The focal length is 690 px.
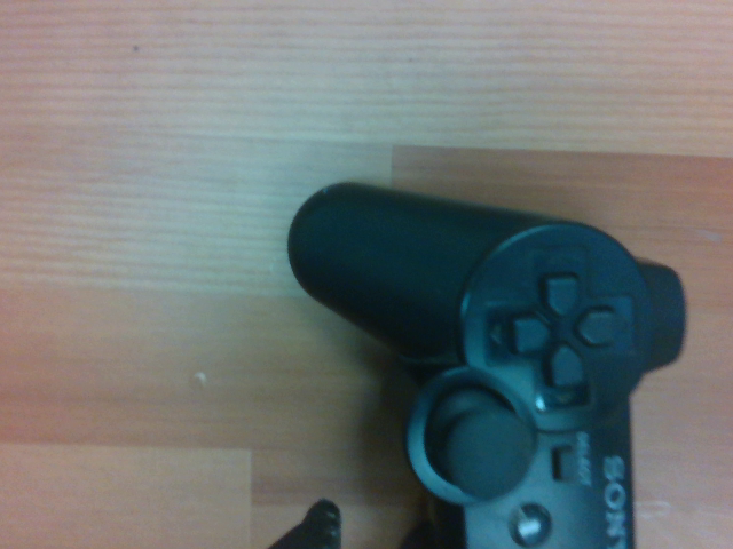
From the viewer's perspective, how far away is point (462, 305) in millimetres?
130

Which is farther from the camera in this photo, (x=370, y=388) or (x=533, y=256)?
(x=370, y=388)

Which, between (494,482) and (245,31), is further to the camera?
(245,31)

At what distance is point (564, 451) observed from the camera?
0.450ft

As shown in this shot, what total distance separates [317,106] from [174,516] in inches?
4.84

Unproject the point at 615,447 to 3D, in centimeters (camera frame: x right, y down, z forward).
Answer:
(4.9, 3.6, 14.0)

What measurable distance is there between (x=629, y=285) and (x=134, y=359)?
0.133 meters

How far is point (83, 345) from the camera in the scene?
195mm

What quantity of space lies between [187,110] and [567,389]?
4.89 inches

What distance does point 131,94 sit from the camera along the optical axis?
19.0 cm

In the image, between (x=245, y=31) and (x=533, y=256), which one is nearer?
(x=533, y=256)

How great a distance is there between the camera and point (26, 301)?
0.194 meters

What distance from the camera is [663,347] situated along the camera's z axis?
0.149 m

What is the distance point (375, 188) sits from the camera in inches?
6.97

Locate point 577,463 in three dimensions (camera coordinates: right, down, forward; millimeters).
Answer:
(41, 39, 138)

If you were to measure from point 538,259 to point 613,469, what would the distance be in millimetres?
46

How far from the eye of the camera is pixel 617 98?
0.193 meters

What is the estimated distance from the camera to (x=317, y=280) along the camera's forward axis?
0.173 metres

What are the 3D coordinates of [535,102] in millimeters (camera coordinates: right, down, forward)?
(46, -46, 193)

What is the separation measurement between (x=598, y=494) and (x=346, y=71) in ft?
0.404

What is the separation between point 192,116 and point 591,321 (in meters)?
0.120
